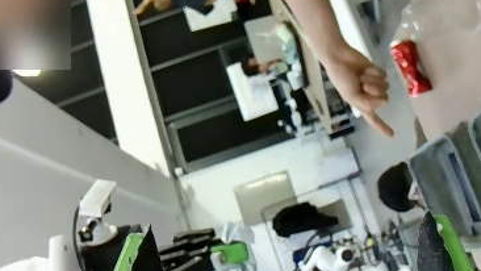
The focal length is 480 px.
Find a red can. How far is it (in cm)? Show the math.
Position in the image: (402, 50)
Edge pixels: (399, 40), (420, 92)
Size in the image = sqrt((420 - 399)**2 + (92 - 40)**2) = 56 px
True size ~ 12.0 cm
Distance from the camera = focal length * true size / size in the image = 480 * 12.0 / 56 = 102.9 cm
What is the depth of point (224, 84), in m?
5.608
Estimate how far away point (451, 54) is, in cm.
85.5
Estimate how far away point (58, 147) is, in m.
3.086
